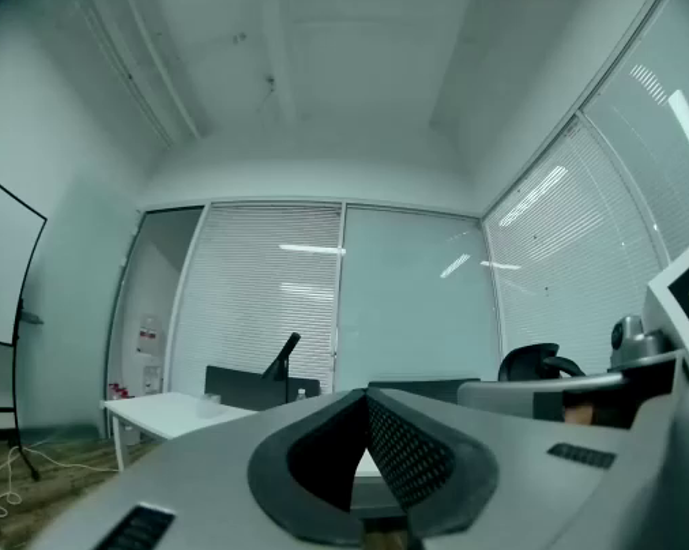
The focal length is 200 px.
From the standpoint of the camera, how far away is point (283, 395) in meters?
1.159

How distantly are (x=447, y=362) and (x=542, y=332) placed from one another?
2.164 ft

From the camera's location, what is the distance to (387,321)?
1346 millimetres

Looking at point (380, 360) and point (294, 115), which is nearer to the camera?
point (380, 360)

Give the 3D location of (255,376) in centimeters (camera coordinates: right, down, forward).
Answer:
(-59.0, 65.1, 119.8)

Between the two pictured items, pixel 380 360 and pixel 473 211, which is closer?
pixel 380 360

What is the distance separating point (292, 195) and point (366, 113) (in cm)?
132.5

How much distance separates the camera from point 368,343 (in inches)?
51.13

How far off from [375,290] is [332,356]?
0.531 m

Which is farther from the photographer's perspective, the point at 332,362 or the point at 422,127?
the point at 422,127

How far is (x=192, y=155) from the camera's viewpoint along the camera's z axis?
1917mm

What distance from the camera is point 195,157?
6.244ft

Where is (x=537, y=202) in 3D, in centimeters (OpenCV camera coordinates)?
(125.7, -51.2, 100.6)

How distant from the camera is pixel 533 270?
1.050 meters

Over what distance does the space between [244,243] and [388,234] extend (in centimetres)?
113.6

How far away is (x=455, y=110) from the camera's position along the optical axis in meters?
1.752

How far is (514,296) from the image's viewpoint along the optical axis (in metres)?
1.213
